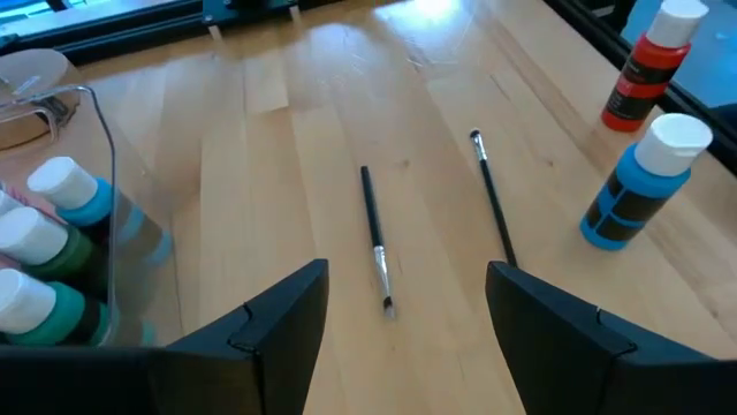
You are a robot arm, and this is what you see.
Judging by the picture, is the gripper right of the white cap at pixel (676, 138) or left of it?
Left.
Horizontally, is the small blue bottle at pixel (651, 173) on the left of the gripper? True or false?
False.
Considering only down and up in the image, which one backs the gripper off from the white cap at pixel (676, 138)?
Down.
